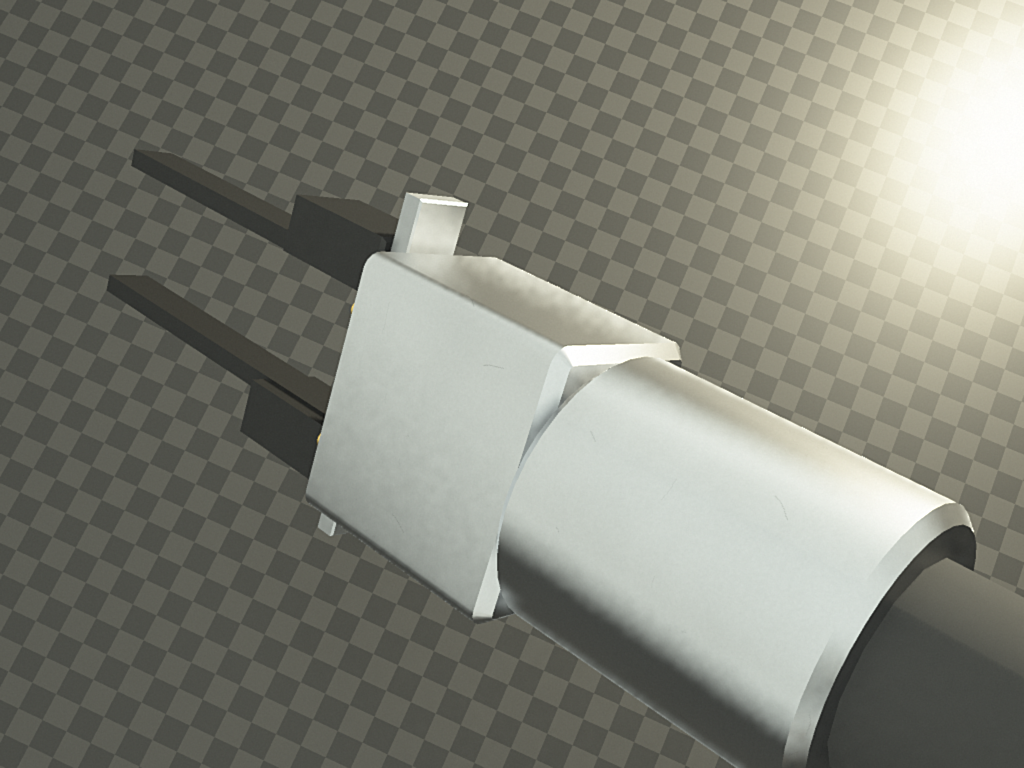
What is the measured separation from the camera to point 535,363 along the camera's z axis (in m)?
0.26

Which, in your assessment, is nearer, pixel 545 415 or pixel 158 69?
pixel 545 415

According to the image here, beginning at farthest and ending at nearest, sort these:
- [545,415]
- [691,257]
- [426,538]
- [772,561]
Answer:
[691,257]
[426,538]
[545,415]
[772,561]

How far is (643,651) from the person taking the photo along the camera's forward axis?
9.17 inches

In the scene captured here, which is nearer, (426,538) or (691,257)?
(426,538)

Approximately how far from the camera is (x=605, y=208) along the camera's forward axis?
62.3 centimetres

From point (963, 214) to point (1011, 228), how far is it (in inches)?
0.96

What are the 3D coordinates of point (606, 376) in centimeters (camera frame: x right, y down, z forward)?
(1.9, -0.2, 25.6)

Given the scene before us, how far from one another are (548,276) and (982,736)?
1.407 ft

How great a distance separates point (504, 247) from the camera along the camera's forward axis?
61.7 centimetres

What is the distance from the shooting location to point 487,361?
263 millimetres

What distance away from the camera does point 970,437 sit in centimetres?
59.1

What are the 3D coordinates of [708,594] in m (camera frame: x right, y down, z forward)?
(0.035, 0.037, 0.222)

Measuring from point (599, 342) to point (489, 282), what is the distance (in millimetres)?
37

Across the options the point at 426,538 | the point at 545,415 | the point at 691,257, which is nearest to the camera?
the point at 545,415

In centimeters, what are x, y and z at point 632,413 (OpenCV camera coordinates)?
(2.4, 0.6, 24.6)

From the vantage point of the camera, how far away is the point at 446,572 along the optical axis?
0.896 ft

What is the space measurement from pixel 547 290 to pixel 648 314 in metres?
0.31

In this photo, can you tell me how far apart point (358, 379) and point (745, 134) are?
0.40 meters

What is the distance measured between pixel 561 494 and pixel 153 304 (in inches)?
6.91

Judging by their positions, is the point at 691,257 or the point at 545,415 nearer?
the point at 545,415

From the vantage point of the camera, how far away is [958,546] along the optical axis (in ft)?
0.77

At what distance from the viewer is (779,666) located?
213mm
